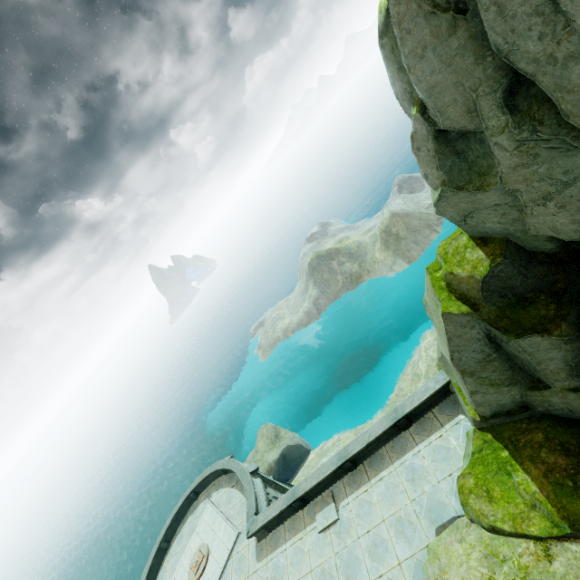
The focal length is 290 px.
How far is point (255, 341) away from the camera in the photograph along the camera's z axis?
2574 inches

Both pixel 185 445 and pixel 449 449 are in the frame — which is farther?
pixel 185 445

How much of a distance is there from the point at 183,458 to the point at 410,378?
197 feet

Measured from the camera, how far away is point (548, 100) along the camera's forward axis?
4.94 metres

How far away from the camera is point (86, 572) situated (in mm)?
74688

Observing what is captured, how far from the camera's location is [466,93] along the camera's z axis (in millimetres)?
5418

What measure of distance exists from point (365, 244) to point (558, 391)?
40.0 metres

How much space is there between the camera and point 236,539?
1800cm

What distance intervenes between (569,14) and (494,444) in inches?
485

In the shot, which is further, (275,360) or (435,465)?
(275,360)

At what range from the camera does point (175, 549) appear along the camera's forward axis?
2195 centimetres

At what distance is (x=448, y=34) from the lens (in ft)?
16.0

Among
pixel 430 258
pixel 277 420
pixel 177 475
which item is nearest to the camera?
pixel 430 258

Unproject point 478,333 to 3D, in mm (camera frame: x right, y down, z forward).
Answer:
(6195, 1441, 9508)

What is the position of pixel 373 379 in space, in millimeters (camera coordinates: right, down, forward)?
(9973, 10620, 34500)

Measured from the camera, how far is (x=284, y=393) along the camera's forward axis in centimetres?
4588

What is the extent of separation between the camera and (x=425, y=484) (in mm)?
12234

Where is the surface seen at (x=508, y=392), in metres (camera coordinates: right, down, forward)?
(7.82, 3.68, 10.37)

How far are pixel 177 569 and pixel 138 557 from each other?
61.7 meters

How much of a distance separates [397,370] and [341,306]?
1913 centimetres

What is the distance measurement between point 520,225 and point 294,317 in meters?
47.9

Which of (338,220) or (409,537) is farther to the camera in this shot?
(338,220)

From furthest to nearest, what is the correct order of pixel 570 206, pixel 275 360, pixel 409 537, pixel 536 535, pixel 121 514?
pixel 121 514, pixel 275 360, pixel 409 537, pixel 536 535, pixel 570 206
